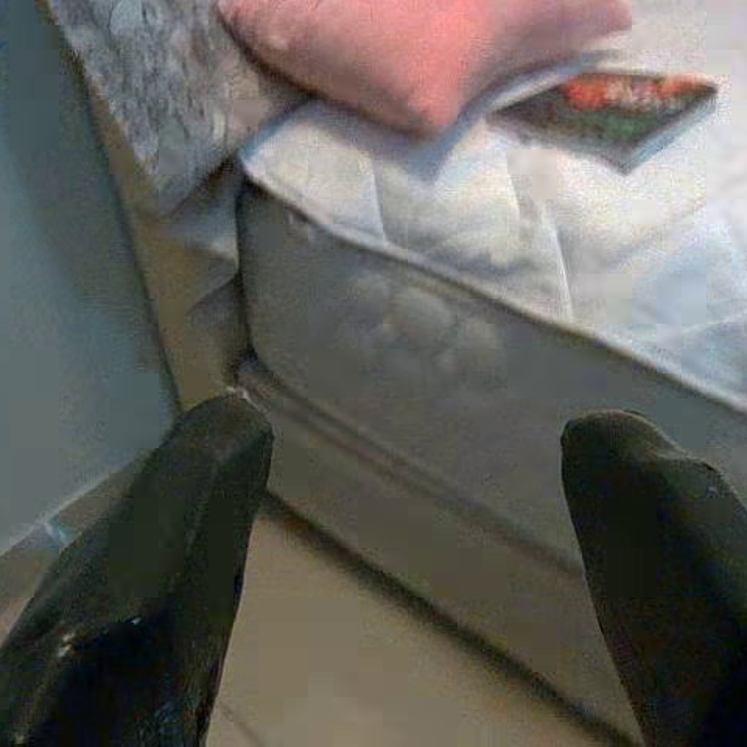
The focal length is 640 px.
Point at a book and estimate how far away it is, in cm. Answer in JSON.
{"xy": [612, 115], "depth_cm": 58.2}
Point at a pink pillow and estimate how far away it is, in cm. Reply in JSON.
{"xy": [405, 61], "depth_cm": 53.1}
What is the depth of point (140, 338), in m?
0.903
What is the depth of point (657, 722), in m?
0.072
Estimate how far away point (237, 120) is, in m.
0.611
